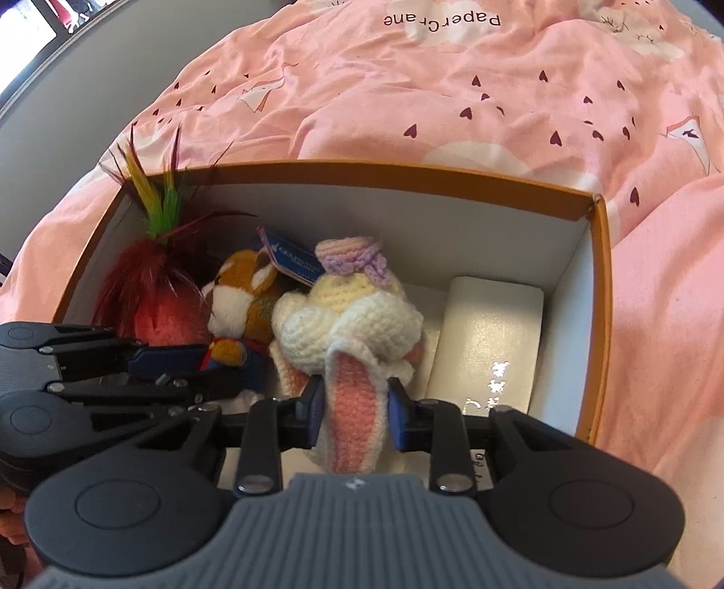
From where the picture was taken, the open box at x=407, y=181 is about 0.13 m away.
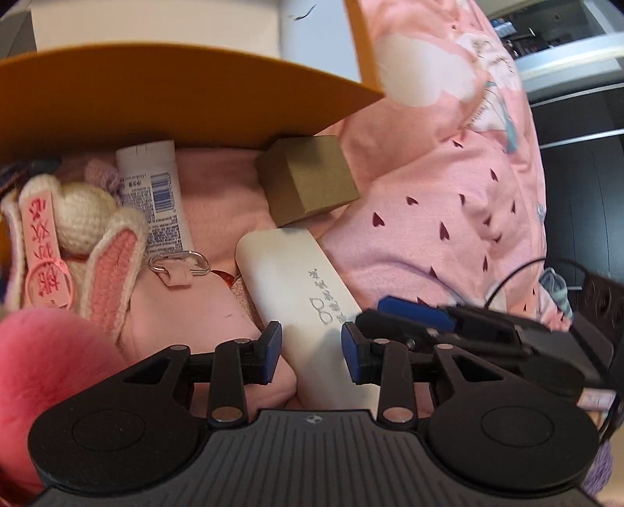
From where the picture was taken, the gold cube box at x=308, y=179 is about 0.20 m away.
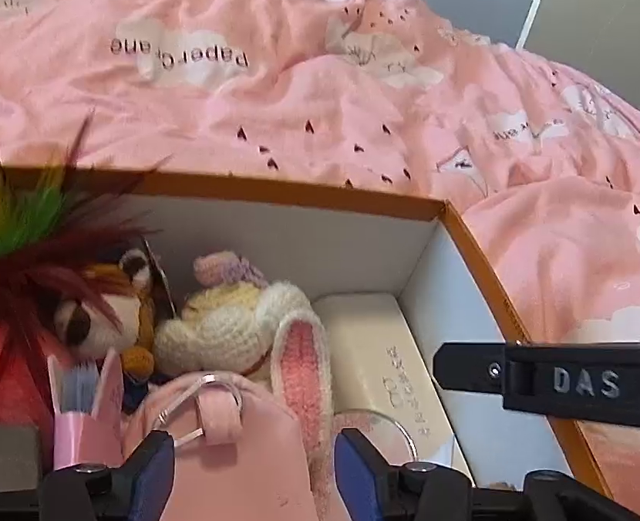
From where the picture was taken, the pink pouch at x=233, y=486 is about 0.24 m away.
